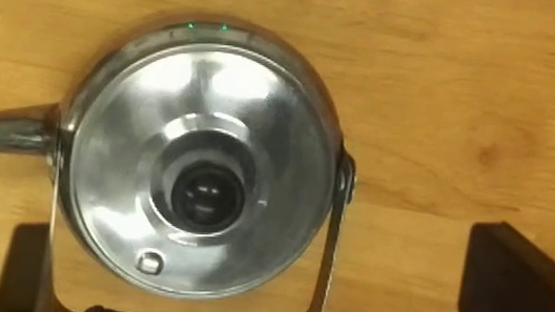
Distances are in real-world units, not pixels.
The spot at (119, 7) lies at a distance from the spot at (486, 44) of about 16.3 cm.
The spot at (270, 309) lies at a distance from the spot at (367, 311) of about 4.7 cm.
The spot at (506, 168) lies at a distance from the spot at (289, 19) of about 12.3 cm.
